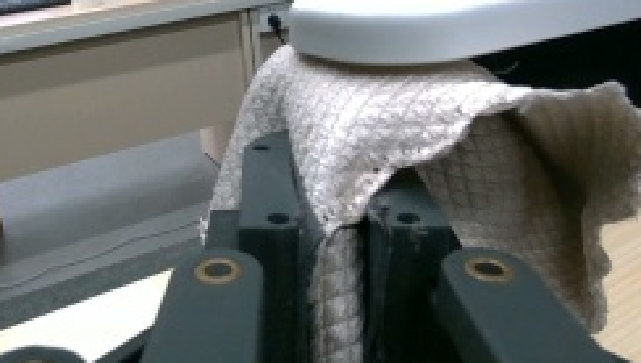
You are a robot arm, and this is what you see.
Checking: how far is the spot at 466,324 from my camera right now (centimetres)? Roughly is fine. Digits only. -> 7
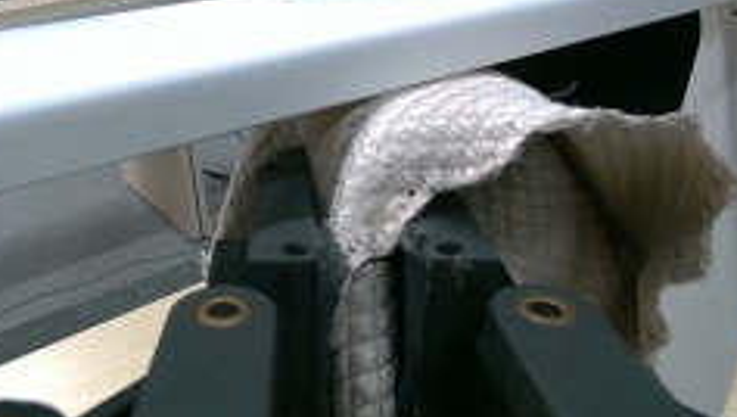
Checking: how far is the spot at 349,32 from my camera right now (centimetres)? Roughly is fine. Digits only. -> 9
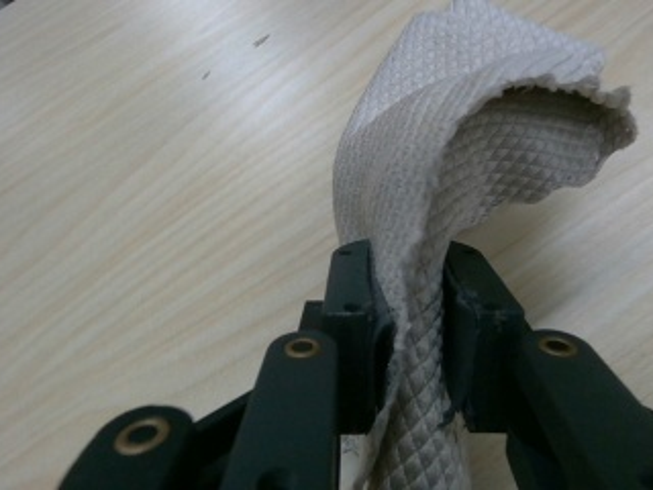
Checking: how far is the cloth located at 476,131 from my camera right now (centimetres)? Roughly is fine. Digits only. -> 9
